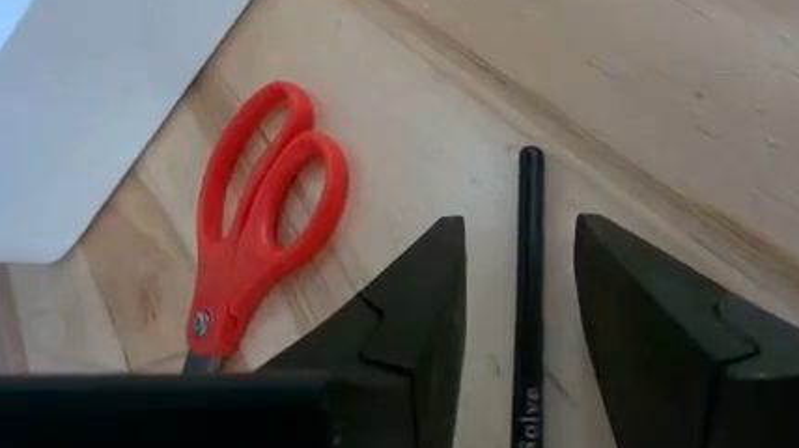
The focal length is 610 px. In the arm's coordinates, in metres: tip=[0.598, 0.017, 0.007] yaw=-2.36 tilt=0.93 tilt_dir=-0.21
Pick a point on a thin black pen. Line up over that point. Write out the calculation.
Thin black pen: pixel (525, 282)
Spot straight below the gripper: (569, 259)
Offset right in the picture ≈ -0.008 m
Offset up in the picture ≈ -0.004 m
Picture right, in the arm's axes = (cos(yaw), sin(yaw)) = (cos(-2.36), sin(-2.36)) = (-0.710, -0.704)
Picture up, in the arm's axes = (-sin(yaw), cos(yaw)) = (0.704, -0.710)
Move = offset right * picture right + offset up * picture up = -0.008 * (-0.710, -0.704) + (-0.004) * (0.704, -0.710) = (0.003, 0.008) m
Target = tip + move = (0.598, 0.017) + (0.003, 0.008) = (0.601, 0.025) m
Distance to move = sqrt(0.003^2 + 0.008^2) = 0.009 m
Lined up before moving (within 0.02 m)? 0.009 < 0.02, so yes
